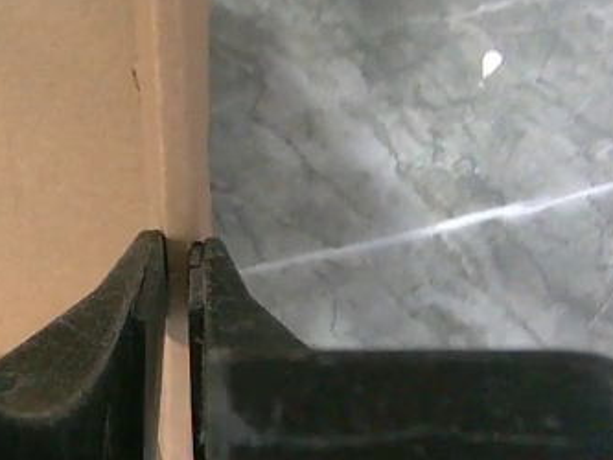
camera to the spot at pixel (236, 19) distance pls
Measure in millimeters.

around 177 millimeters

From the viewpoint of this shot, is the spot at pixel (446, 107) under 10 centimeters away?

no

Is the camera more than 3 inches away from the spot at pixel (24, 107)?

yes

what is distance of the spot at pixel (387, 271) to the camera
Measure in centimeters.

around 18.0 centimeters

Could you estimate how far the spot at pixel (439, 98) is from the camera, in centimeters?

around 17.1 centimeters

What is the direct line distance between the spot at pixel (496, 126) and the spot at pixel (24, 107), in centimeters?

around 11.0 centimeters

